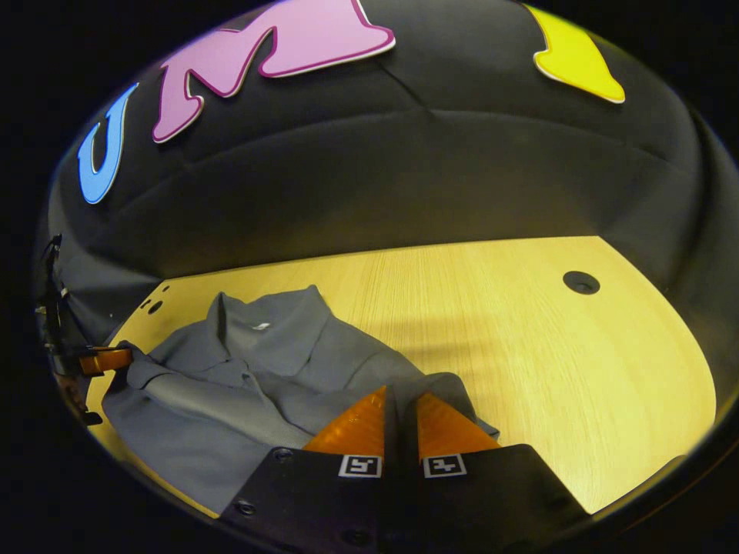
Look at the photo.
**Between point (253, 124) and point (350, 204), which is further from where the shot was taken?**
Point (350, 204)

**If I'm looking through this camera, how far away is point (452, 101) (centimetres)? Round it. Spell it out.**
Nineteen centimetres

**What's the spatial distance between point (350, 204) and point (580, 329) (centimetres)? Round it. Spell it out.**
Thirty-two centimetres

**Give the range difference of point (345, 213) relative to point (473, 337). Measure in centimetres. Round it. Spell it out.**
Twelve centimetres

**Which lies at a shorter distance from the camera: point (580, 329) or point (274, 305)?**
Point (580, 329)

**How far is point (473, 337) located from point (274, 305) (centimetres)? Round it. Spell it out.**
Twenty-five centimetres

**Compute the norm of the vector from point (345, 213) to point (452, 101). Measure in centimetres. Round it. Spell it out.**
Twenty-two centimetres

